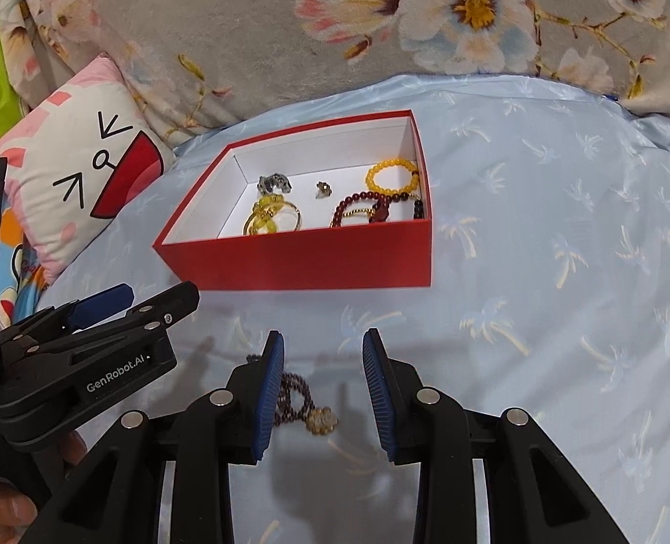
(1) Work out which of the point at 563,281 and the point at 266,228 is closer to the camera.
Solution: The point at 563,281.
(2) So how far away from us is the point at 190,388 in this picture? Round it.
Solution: About 21 centimeters.
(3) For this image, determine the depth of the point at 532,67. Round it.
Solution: About 33 centimeters.
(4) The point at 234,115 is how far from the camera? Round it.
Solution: About 51 centimeters.
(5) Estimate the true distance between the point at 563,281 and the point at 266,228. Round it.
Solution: About 29 centimeters.
